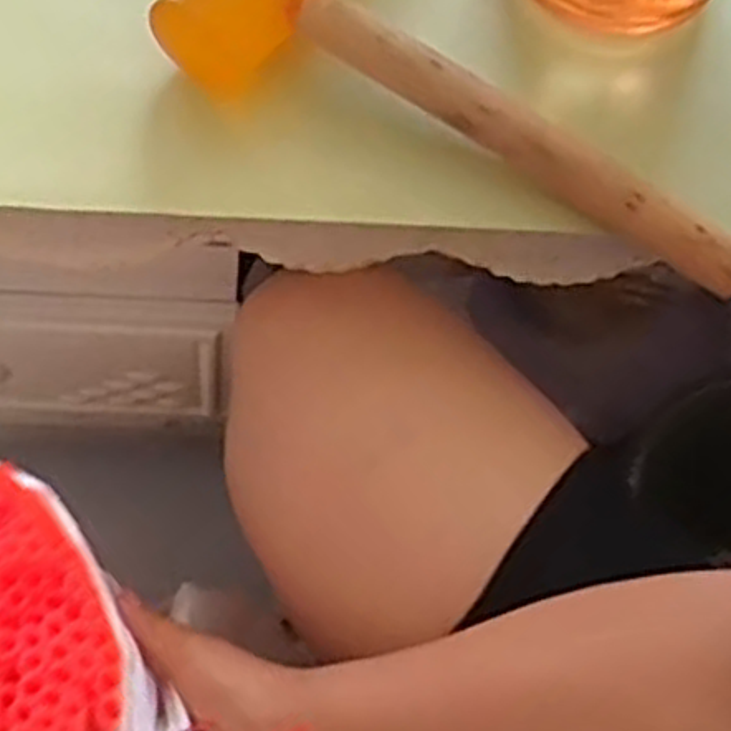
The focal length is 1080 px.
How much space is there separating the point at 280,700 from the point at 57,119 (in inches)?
11.73

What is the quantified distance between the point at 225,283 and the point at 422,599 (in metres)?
0.24

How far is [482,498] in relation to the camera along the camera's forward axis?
545mm

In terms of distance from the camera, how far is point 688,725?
0.42 metres

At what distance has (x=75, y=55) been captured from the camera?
1.794 feet

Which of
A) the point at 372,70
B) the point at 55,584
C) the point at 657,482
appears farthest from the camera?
the point at 657,482

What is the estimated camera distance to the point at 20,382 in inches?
29.89

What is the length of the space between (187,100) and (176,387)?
0.28 m

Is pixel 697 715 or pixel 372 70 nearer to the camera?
pixel 697 715

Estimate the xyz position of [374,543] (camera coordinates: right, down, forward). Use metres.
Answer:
(0.003, 0.086, 0.545)

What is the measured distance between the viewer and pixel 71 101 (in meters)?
0.53

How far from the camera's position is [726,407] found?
76.7 cm

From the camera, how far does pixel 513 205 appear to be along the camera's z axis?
21.01 inches

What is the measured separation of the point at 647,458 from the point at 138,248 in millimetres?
387

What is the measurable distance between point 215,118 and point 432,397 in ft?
0.59

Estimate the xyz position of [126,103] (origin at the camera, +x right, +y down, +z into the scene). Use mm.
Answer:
(-124, -135, 537)

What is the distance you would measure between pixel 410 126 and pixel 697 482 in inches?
14.08

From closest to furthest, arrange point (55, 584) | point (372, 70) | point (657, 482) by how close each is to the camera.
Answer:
1. point (55, 584)
2. point (372, 70)
3. point (657, 482)

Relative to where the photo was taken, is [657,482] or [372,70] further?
[657,482]

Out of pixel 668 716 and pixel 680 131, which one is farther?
pixel 680 131

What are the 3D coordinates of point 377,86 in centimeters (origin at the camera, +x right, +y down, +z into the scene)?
(0.6, -14.1, 53.4)

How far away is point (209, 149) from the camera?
0.53m

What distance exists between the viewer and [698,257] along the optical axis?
20.51 inches
